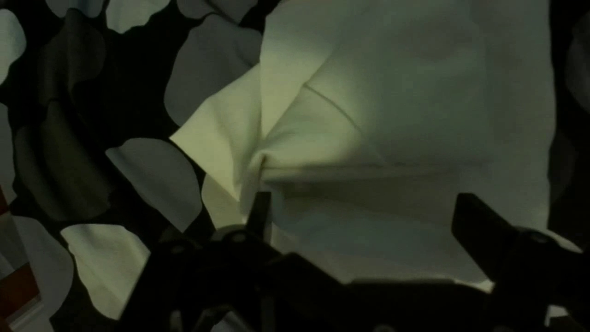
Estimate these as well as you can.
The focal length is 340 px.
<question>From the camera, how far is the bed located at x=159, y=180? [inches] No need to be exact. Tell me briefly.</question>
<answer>The bed located at x=159, y=180 sits 11 in from the camera.</answer>
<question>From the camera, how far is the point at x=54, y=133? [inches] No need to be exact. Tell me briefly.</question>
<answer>The point at x=54, y=133 sits 13 in from the camera.</answer>
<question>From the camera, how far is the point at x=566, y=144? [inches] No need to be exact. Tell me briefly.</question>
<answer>The point at x=566, y=144 sits 7 in from the camera.</answer>
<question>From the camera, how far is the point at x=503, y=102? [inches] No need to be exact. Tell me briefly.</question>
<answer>The point at x=503, y=102 sits 7 in from the camera.</answer>
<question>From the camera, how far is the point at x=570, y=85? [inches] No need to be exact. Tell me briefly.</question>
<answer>The point at x=570, y=85 sits 7 in from the camera.</answer>
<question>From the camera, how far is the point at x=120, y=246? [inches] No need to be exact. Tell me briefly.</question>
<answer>The point at x=120, y=246 sits 12 in from the camera.</answer>
